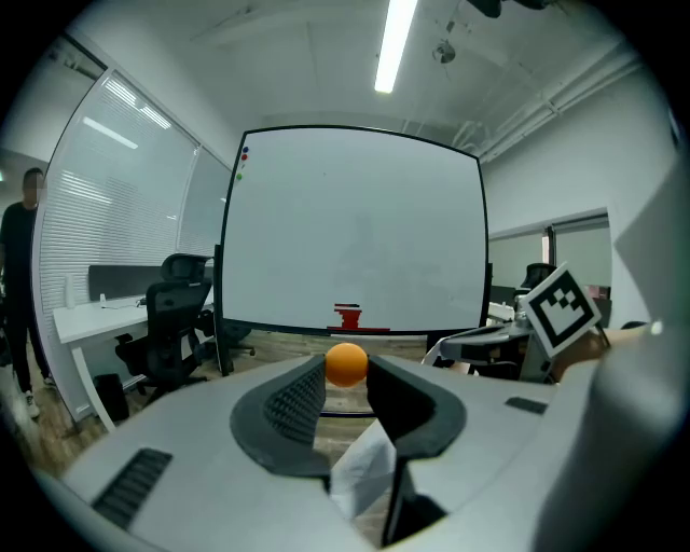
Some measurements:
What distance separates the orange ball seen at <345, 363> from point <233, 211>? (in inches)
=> ~29.1 inches
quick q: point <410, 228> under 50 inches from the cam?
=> Yes
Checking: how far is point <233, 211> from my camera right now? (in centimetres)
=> Point <233, 211> sits about 57.8 centimetres away.
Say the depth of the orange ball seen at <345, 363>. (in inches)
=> It's about 4.2 inches away.
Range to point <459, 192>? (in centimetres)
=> Looks like 61.4 centimetres.
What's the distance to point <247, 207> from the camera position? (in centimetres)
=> About 58.1 centimetres from the camera.
